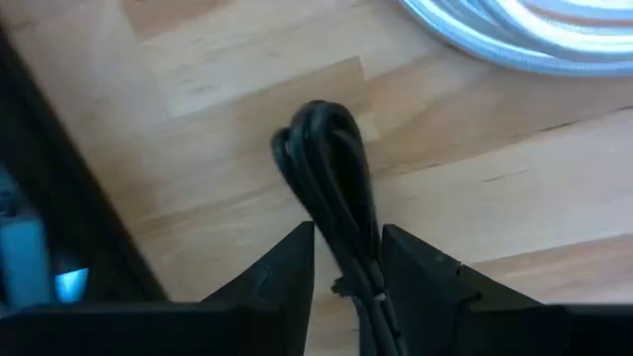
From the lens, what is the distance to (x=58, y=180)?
0.372ft

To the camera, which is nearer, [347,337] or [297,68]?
[297,68]

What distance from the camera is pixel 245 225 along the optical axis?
13.2 centimetres

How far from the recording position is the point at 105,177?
128 mm

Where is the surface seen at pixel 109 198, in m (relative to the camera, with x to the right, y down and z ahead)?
(-0.087, 0.007, 0.132)

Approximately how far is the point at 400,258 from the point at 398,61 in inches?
2.38

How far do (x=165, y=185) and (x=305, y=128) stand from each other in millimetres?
67

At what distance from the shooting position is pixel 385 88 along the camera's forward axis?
10.4 centimetres

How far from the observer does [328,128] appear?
97 millimetres

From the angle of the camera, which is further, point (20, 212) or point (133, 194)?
point (133, 194)

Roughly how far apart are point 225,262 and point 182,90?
0.243 feet

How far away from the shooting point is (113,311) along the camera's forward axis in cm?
3.5

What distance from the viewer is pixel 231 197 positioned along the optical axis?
12.7 centimetres

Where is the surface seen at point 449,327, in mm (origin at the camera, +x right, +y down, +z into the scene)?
(25, 28, 61)

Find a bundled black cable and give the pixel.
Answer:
(326,157)

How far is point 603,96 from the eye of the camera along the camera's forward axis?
0.10m

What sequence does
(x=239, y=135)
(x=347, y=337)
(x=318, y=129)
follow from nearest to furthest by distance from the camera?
(x=318, y=129) → (x=239, y=135) → (x=347, y=337)

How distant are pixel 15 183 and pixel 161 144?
0.04 meters
